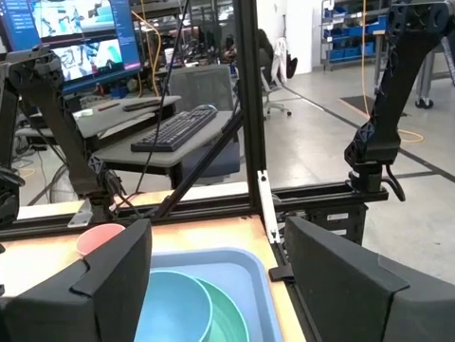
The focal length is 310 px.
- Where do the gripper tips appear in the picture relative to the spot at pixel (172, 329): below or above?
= above
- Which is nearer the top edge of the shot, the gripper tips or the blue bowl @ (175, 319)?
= the gripper tips
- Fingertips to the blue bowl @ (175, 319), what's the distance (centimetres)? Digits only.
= 35.0
